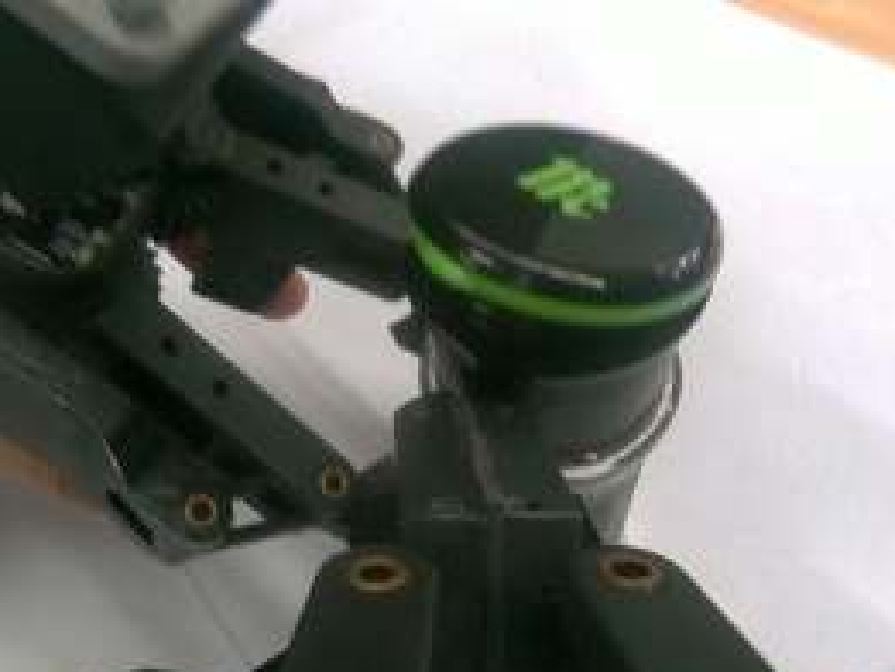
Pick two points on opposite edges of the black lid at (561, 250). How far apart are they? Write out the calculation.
Actual size: about 3.6 cm
Endpoints: (416, 250), (718, 250)
Size in pixels = 718 - 416 = 302 px
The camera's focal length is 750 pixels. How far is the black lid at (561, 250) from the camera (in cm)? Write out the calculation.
Depth = focal length * actual size / size in pixels = 750 * 3.6 / 302 = 8.9 cm
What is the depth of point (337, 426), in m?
0.212
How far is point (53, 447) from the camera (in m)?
0.106
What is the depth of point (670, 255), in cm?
8.5
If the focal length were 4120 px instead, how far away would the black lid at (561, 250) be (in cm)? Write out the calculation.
Depth = focal length * actual size / size in pixels = 4120 * 3.6 / 302 = 49.1 cm
